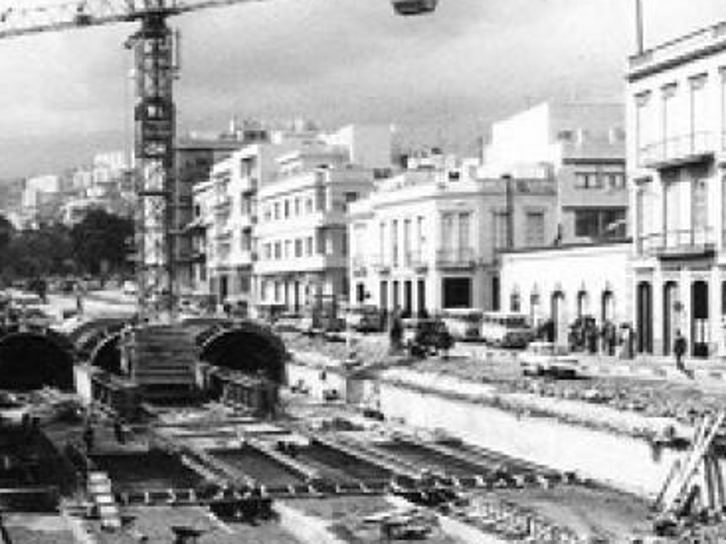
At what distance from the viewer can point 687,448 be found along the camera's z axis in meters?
27.6

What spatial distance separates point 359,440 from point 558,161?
33.0 meters

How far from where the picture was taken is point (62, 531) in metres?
24.8

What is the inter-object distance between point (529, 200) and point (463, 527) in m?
41.5

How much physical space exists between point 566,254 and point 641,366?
42.4 ft

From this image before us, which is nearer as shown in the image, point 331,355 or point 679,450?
point 679,450

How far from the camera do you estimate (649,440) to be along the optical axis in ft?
94.1

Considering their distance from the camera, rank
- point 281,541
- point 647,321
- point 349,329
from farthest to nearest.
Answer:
point 349,329 → point 647,321 → point 281,541

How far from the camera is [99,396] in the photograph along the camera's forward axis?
44.7 meters

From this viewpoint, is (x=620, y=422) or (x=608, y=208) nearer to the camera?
(x=620, y=422)

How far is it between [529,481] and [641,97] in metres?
23.2

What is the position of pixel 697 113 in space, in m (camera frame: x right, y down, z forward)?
(11.04, -5.22, 45.33)

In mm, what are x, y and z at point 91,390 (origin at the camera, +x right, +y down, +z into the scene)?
(-9401, 4115, 46041)

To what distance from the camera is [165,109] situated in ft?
227

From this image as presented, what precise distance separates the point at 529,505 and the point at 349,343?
2997 centimetres

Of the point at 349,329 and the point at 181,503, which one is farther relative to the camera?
the point at 349,329

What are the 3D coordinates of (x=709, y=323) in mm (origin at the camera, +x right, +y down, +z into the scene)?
(11283, 1692, 44513)

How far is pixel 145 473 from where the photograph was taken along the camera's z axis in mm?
31697

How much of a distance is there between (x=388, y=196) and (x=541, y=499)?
43788 millimetres

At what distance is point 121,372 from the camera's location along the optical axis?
5091 cm

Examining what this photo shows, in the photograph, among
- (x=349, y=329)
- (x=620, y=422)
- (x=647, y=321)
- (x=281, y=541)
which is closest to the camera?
(x=281, y=541)

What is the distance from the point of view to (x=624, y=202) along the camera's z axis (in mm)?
64891

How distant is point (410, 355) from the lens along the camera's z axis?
49.5 m
